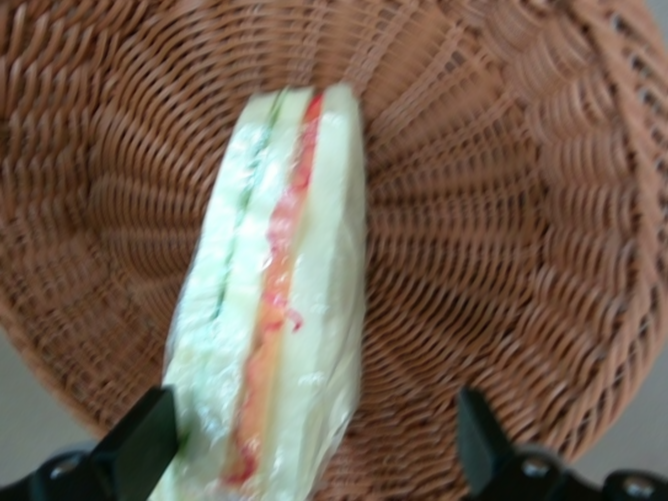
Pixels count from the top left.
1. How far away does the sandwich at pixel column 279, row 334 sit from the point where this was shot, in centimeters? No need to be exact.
15 cm
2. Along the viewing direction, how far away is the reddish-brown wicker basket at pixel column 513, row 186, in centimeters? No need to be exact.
19 cm
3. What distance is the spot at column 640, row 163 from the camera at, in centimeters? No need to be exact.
14 cm
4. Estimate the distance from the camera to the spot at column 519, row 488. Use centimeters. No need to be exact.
10 cm
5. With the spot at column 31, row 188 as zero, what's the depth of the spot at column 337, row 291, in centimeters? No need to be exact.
-8 cm
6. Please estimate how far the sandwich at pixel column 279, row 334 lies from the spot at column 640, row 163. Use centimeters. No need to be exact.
12 cm
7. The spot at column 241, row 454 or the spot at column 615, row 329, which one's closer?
The spot at column 241, row 454
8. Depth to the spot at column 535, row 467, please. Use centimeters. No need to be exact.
10 cm
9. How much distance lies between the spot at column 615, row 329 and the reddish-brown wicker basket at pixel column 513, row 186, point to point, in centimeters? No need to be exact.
7 cm
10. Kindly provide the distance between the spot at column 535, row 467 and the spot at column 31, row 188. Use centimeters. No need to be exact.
24 cm
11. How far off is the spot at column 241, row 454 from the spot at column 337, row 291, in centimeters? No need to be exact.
6 cm
